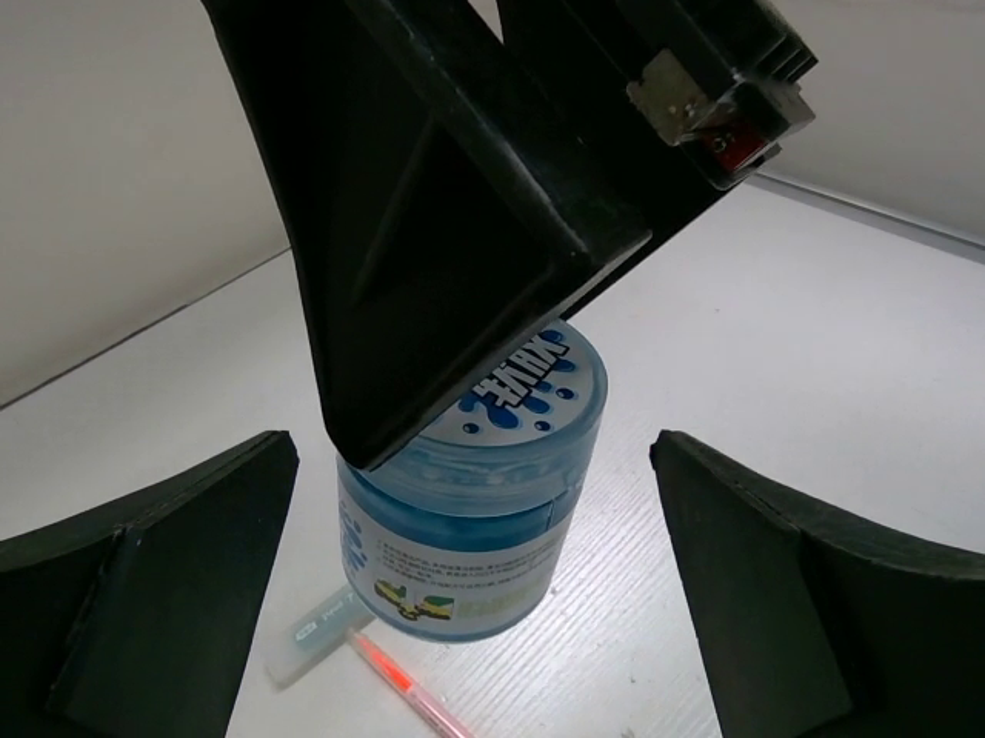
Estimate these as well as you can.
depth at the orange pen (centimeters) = 32.5
